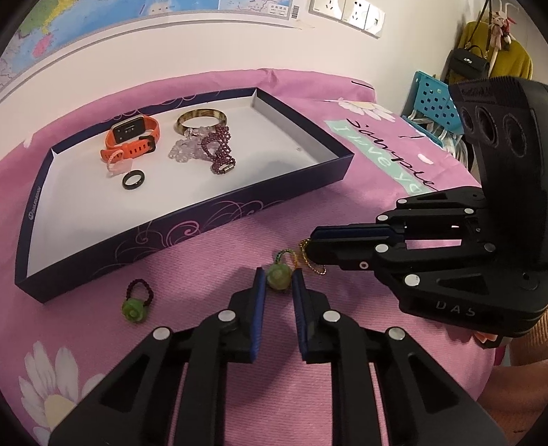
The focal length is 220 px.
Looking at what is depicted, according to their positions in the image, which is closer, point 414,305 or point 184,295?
point 414,305

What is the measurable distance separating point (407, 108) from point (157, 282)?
990 mm

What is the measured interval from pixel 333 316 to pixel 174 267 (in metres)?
0.099

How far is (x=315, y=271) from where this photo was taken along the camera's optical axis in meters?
0.137

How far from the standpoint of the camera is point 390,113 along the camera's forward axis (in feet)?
1.342

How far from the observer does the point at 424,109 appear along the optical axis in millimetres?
599

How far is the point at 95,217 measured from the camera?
13.0 cm

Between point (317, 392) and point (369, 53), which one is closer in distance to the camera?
point (317, 392)

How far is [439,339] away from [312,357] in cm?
12.8

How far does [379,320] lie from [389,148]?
0.257m

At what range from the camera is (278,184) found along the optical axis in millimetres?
149

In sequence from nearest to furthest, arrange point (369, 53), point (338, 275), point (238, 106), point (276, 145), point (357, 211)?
point (338, 275), point (357, 211), point (276, 145), point (238, 106), point (369, 53)

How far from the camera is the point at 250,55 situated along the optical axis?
0.288 meters

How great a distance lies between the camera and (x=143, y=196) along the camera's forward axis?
152mm

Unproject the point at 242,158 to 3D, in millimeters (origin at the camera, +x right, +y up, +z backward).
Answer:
(-30, 62, -199)

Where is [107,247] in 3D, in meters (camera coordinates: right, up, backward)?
(-0.095, -0.014, -0.095)

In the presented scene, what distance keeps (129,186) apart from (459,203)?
0.252 meters

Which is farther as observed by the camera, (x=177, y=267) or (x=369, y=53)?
(x=369, y=53)

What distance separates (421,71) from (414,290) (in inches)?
38.25

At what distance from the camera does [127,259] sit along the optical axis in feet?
0.369

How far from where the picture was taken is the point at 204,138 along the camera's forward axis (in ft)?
0.608

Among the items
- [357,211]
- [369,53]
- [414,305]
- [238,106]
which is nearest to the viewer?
[414,305]

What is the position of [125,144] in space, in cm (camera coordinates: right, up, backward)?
(-14.4, 7.6, -16.2)
